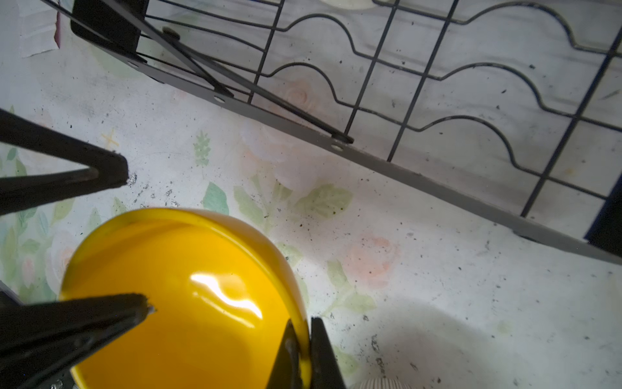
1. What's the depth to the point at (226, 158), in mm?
226 mm
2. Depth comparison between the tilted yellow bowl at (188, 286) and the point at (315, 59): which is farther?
the point at (315, 59)
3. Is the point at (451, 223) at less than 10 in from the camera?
yes
